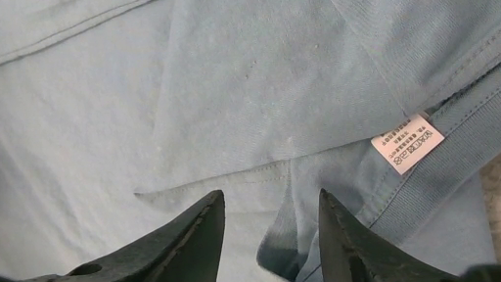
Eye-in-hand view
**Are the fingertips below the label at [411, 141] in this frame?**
Yes.

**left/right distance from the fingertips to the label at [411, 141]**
Laterally, the label at [411, 141] lies away from the gripper tips by 58 millimeters to the right.

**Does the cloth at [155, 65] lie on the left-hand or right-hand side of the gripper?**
Relative to the end effector, the cloth at [155, 65] falls on the left.

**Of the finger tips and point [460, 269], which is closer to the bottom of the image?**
Point [460, 269] is nearer the bottom of the image than the finger tips.

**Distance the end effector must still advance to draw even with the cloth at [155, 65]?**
Ignoring sideways offset, the cloth at [155, 65] is ahead of the fingertips along the gripper's axis by 106 millimeters.

